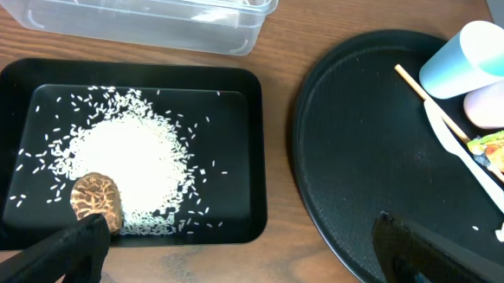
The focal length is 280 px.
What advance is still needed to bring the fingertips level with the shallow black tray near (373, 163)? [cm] Around 22.0 centimeters to go.
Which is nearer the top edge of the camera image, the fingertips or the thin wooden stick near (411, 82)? The thin wooden stick near (411, 82) is nearer the top of the camera image than the fingertips.
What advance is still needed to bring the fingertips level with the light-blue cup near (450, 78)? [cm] Around 26.8 centimeters to go.
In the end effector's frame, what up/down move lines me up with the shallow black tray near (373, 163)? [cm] Go 11.8 centimeters down.
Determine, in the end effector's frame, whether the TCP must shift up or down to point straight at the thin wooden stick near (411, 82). The gripper should go down.
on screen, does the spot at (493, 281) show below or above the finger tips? In the photo, the spot at (493, 281) is below the finger tips.
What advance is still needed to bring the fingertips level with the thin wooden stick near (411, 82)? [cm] Around 30.5 centimeters to go.
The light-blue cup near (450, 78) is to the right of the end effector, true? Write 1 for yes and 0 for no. 1
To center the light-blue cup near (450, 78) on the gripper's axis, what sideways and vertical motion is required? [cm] It's 26.0 centimeters right and 2.5 centimeters down in the gripper's frame.
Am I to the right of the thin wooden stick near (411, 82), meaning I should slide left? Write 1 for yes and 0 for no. 0
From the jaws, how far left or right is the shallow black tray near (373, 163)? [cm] My estimate is 16.2 centimeters right.
